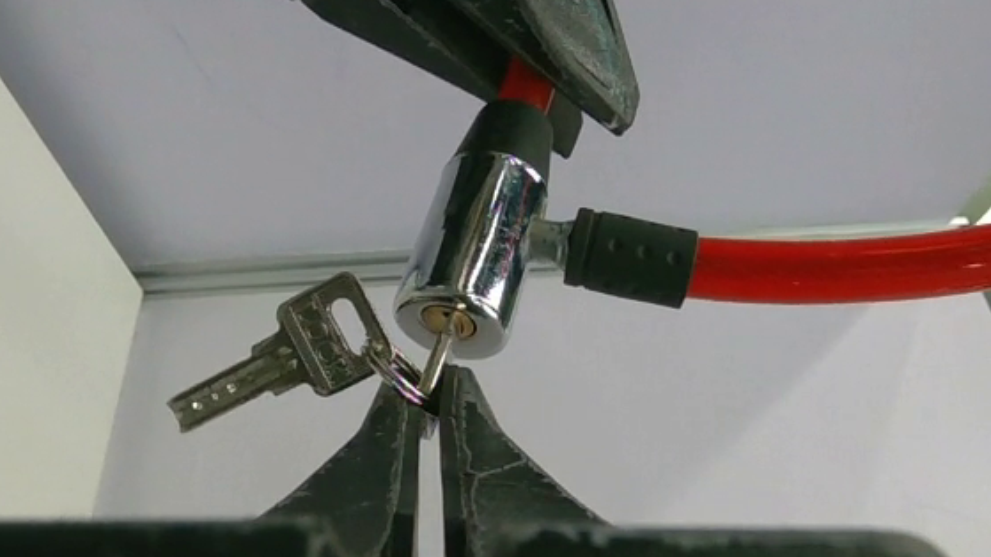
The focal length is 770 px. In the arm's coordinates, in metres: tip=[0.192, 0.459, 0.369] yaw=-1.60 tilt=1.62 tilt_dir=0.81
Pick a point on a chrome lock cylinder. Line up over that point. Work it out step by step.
Chrome lock cylinder: at (474, 254)
Where the gripper would land: left of the image
Gap right in the image ≈ -0.024 m (measured parallel to the ground, though from here the point appears right of the landing spot)
Gap up in the image ≈ 0.005 m
Image right, in the arm's axes = (cos(yaw), sin(yaw)) = (cos(-1.60), sin(-1.60)) = (-0.029, -1.000)
Image up, in the arm's axes = (-sin(yaw), cos(yaw)) = (1.000, -0.029)
Move = gap right · image right + gap up · image up = -0.024 · (-0.029, -1.000) + 0.005 · (1.000, -0.029) = (0.006, 0.024) m
Target = tip + move = (0.192, 0.459) + (0.006, 0.024) = (0.198, 0.483) m
Length of the move = √(0.006² + 0.024²) = 0.025 m
Lined up before the move (within 0.02 m)? 0.025 ≥ 0.02, so no
